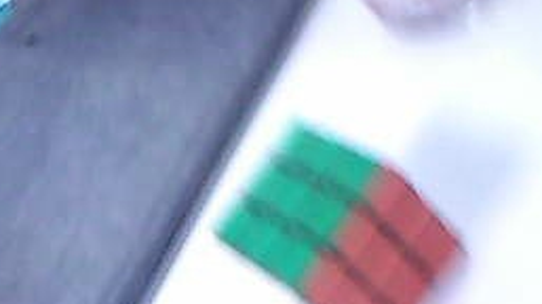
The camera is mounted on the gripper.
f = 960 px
### From the camera, how far is the cube at <340, 237>?
a) 0.084 m
b) 0.326 m
c) 0.042 m
d) 0.165 m
b

### Please tell me how long the cube at <340, 237> is.
a) 0.040 m
b) 0.076 m
c) 0.021 m
b

### will need to grip the cube at <340, 237>, how wide is it
a) 0.028 m
b) 0.054 m
b

